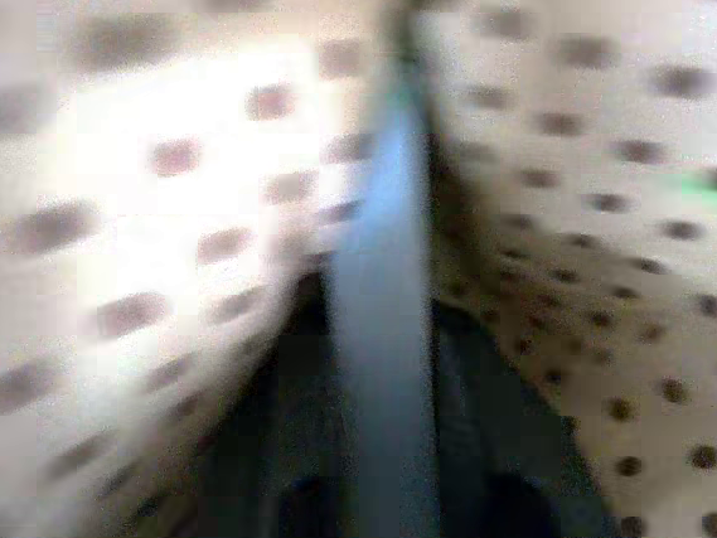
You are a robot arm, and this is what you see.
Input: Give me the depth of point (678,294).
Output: 73 mm.
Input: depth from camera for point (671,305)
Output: 75 mm.
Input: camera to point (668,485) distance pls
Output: 72 mm.
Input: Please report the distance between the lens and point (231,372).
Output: 68 mm.
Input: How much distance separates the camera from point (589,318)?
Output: 86 mm.
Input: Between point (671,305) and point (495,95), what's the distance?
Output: 41 mm.
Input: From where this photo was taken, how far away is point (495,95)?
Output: 69 mm.
